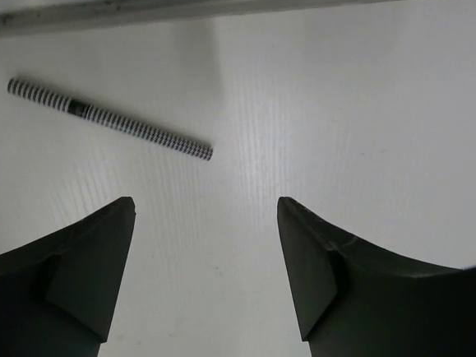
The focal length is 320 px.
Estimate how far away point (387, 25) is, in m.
0.198
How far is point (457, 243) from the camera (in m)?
0.295
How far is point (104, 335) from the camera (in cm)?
11.0
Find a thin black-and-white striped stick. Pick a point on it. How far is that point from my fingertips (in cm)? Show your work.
Where the fingertips would meet: pixel (202, 199), depth ≈ 14.9 cm
Thin black-and-white striped stick: pixel (21, 89), depth ≈ 19.4 cm
Forward = object depth - fingertip depth = 19.4 - 14.9 = 4.5 cm
Right of the fingertips ≈ -11.2 cm
Down from the fingertips ≈ -6.2 cm
Total distance = √(forward² + right² + down²) = √(4.5² + (-11.2)² + (-6.2)²) = 13.6 cm
